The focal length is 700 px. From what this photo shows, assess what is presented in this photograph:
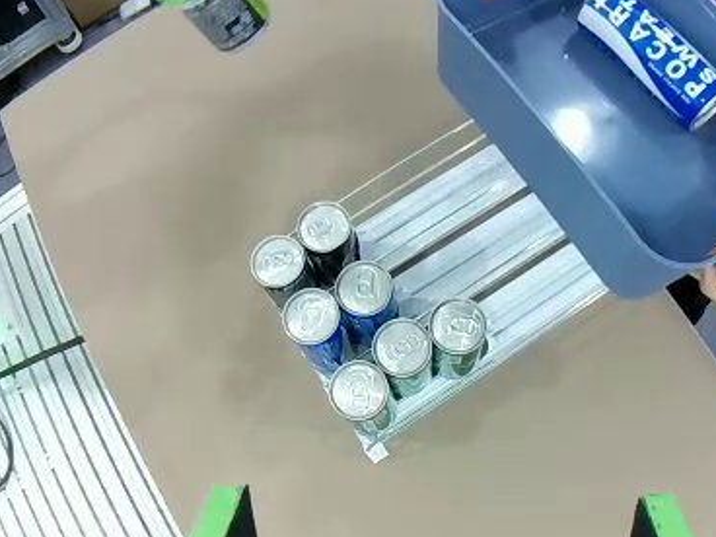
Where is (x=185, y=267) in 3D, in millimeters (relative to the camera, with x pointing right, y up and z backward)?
(-202, 3, -805)

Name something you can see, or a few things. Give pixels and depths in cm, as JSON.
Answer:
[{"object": "dispenser", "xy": [479, 218], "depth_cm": 78.0}]

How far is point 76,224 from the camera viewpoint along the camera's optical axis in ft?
2.760

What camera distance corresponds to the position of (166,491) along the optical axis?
72.4 centimetres

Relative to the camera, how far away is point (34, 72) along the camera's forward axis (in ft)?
6.570

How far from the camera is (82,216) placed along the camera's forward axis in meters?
0.844

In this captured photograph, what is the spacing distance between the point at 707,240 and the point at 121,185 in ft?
2.211

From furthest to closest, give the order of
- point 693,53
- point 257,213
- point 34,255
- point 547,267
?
point 34,255 > point 257,213 > point 547,267 > point 693,53

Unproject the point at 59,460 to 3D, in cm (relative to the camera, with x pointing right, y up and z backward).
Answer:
(-41.6, -25.5, -88.3)

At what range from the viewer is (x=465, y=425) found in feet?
2.330

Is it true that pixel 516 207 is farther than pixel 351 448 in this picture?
Yes

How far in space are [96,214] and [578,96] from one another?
0.590 metres

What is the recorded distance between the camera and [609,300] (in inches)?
28.95

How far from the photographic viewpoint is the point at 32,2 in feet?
5.980

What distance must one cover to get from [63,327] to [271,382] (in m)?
0.379

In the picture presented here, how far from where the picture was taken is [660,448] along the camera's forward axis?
67.7 cm

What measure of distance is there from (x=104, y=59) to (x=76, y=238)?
269mm

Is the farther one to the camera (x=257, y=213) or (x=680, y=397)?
(x=257, y=213)
